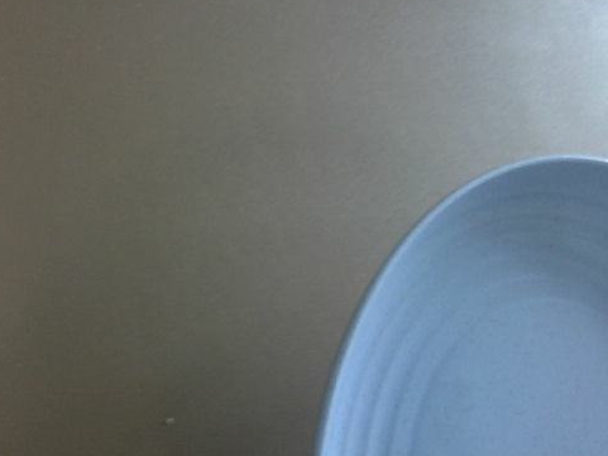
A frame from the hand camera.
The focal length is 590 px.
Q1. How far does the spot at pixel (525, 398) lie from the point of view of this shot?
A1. 19.8 cm

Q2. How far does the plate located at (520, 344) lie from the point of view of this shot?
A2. 19.9 cm

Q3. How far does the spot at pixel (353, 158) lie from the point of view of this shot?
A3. 26.2 cm

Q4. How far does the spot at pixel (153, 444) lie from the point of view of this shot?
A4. 20.9 cm

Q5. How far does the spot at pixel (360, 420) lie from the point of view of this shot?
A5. 17.4 cm

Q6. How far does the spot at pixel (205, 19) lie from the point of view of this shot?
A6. 23.6 cm

